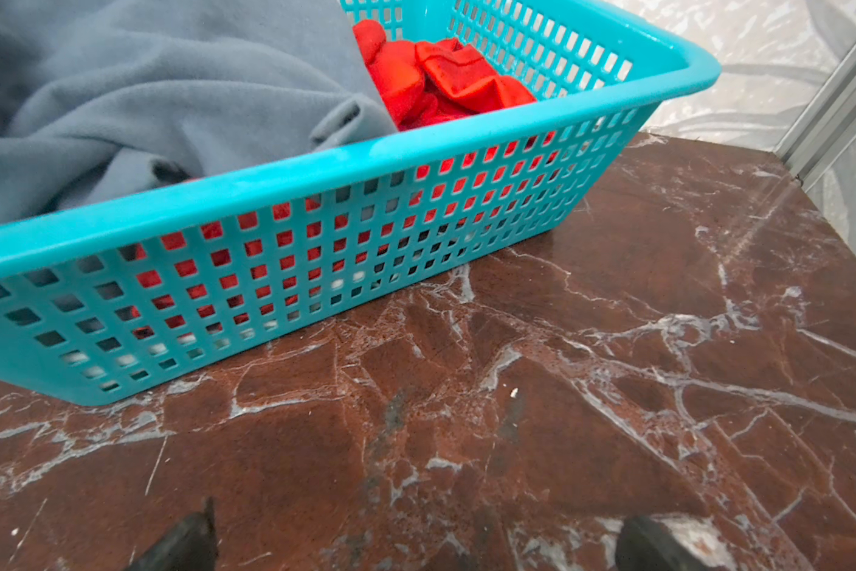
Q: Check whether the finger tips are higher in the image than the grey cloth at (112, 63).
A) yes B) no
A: B
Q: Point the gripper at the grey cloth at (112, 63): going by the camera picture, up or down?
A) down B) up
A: B
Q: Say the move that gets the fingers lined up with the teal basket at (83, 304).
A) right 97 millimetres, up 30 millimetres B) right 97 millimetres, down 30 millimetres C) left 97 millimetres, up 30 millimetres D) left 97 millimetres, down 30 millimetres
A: C
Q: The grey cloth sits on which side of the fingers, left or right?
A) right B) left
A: B
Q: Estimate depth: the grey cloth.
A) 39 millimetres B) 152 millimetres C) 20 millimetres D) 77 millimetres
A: B
